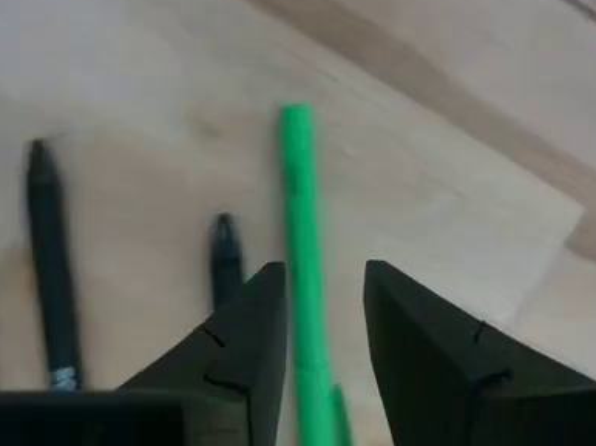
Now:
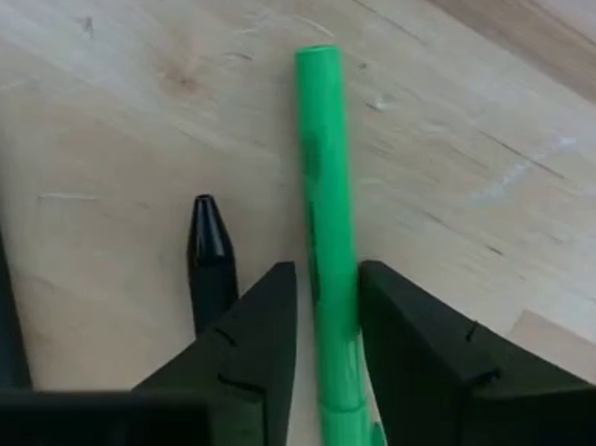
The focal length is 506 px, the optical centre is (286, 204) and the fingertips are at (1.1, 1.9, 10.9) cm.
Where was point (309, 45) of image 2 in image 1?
[293, 104]
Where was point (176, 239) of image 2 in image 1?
[200, 245]
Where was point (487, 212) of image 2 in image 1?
[422, 226]
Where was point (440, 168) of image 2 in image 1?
[389, 195]
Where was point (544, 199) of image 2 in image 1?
[463, 217]
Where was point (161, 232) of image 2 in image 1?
[187, 240]
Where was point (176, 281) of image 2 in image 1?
[200, 275]
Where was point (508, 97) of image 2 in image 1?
[437, 147]
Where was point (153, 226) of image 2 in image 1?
[182, 235]
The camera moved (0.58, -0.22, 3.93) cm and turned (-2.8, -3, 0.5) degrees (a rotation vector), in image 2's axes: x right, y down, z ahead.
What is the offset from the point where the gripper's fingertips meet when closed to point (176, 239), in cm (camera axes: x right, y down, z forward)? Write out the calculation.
Match in image 1: (200, 245)
Lens distortion: small
With the camera's turn undone = (200, 245) rotated by (2.8, 3, -0.5) degrees = (227, 221)
Disparity in x = 227 - 176 = 51 px
Pixels from centre = 227 - 286 = -59 px
Depth = (focal length · move right - pixels from centre · move ahead) / disparity = (506 · 0.58 - (-59) · 3.93) / 51 = (293.48 - (-231.87)) / 51 = 525.35 / 51 = 10.3 cm
Right of the camera = (x - centre x) · depth / focal length = (176 - 286) · 10.3 / 506 = -2.2 cm
Down from the camera = (y - centre y) · depth / focal length = (239 - 204) · 10.3 / 506 = 0.7 cm
Offset = (right, down, depth) - fingertips = (-2.2, 0.7, 10.3) - (1.1, 1.9, 10.9) = (-3.3, -1.2, -0.6) cm
Would closing now pinch that exact spot? maybe
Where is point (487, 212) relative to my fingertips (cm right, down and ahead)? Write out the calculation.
Match in image 1: (422, 226)
Lens distortion: small
With the camera's turn undone = (422, 226) rotated by (2.8, 3, -0.5) degrees = (451, 200)
Disparity in x = 451 - 487 = -36 px
Pixels from centre = 451 - 286 = 165 px
Depth = (focal length · move right - pixels from centre · move ahead) / disparity = (506 · 0.58 - 165 · 3.93) / (-36) = (293.48 - 648.45) / (-36) = -354.97 / (-36) = 9.9 cm
Right of the camera = (x - centre x) · depth / focal length = (487 - 286) · 9.9 / 506 = 3.9 cm
Down from the camera = (y - centre y) · depth / focal length = (212 - 204) · 9.9 / 506 = 0.2 cm
Offset = (right, down, depth) - fingertips = (3.9, 0.2, 9.9) - (1.1, 1.9, 10.9) = (2.8, -1.7, -1.0) cm
Would closing now pinch that exact spot? no
